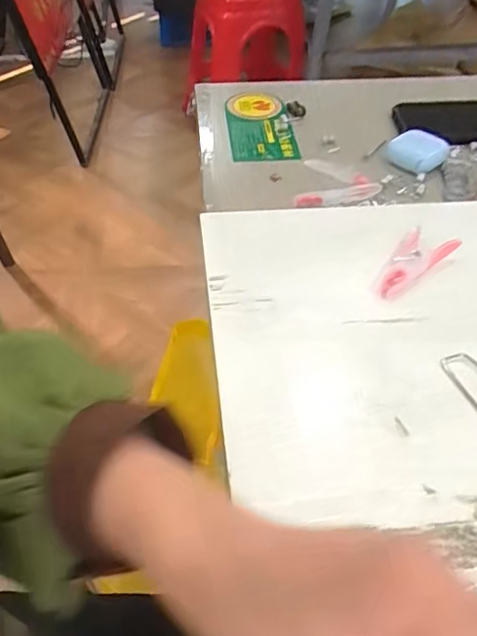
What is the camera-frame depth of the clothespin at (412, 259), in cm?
39.8
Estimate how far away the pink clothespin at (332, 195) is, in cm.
49.8
